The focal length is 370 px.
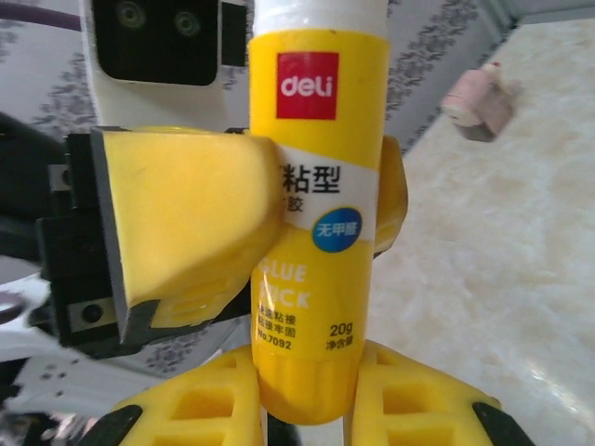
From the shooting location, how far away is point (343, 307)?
6.9 cm

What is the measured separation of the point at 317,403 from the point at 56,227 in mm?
93

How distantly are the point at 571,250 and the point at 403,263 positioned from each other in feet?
0.68

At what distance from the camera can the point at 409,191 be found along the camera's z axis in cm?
60.6

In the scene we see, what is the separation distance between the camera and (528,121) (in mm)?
498

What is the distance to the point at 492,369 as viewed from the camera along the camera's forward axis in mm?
365

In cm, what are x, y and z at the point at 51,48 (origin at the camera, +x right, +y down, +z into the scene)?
(-35.8, -25.9, 52.6)

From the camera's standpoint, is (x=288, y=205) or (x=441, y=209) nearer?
(x=288, y=205)

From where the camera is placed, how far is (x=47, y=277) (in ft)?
0.36

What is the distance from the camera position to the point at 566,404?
1.006ft

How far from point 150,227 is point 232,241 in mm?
17

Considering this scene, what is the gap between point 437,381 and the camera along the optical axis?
7.0 centimetres

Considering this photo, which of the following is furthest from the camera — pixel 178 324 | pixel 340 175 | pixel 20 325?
pixel 20 325

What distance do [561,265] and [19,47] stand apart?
742 millimetres

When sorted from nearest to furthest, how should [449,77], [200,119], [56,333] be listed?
[56,333], [200,119], [449,77]

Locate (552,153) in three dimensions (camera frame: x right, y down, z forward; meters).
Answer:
(0.312, -0.090, 0.443)

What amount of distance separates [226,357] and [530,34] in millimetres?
729

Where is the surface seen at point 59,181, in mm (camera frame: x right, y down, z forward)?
(-77, -15, 118)

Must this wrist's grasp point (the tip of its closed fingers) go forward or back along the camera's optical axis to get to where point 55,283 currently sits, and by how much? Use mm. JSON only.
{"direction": "forward", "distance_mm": 18}

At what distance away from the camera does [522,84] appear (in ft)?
1.78

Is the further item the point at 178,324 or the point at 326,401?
the point at 178,324

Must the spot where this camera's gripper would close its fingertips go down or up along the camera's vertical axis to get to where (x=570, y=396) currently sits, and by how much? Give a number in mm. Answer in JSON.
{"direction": "down", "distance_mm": 109}

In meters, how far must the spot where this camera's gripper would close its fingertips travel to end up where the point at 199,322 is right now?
0.03

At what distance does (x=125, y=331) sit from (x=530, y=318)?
399 mm

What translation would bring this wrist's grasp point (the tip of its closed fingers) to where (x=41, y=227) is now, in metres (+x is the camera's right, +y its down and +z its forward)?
(-0.077, -0.035, 0.015)

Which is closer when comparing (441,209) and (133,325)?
(133,325)

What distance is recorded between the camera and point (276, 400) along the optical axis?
0.07 meters
